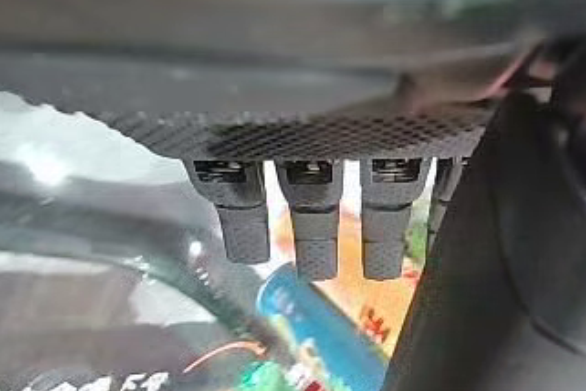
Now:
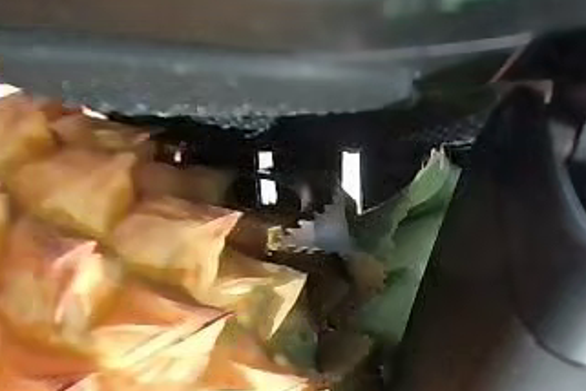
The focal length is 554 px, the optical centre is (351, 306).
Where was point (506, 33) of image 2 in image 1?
on the gripper
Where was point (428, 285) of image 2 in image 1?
on the gripper
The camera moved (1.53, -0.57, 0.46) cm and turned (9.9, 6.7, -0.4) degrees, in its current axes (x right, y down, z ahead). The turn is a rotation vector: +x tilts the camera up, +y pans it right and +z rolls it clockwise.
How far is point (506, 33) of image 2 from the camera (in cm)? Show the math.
Same point in image 1: it moves with the camera, so can't triangulate
Depth by eye ≈ 5.3 cm
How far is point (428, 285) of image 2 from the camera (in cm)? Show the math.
Same point in image 1: it moves with the camera, so can't triangulate
Depth by eye ≈ 7.0 cm
